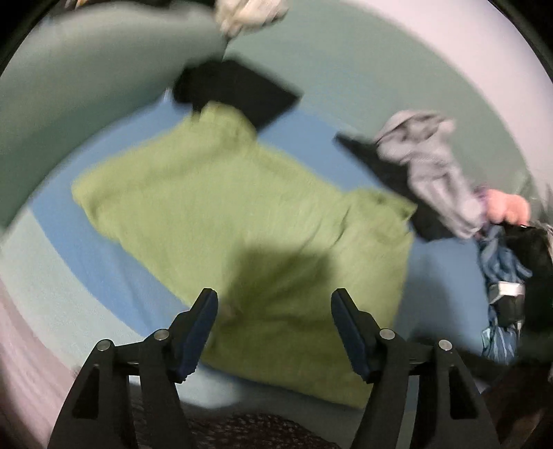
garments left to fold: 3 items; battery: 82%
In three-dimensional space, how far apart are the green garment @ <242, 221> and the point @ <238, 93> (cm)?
~23.6 centimeters

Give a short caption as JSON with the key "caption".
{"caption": "A green garment spread out on a blue surface in front of black gripper fingers"}

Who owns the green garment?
The photo can't tell me who owns it.

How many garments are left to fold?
3 items

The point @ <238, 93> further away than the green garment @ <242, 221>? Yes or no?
Yes

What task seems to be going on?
A gripper seems to be handling a green garment, perhaps to fold or spread it out.

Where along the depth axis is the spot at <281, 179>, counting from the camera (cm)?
About 24.7 centimeters.

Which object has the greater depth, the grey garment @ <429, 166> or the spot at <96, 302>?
The grey garment @ <429, 166> is the farther one.

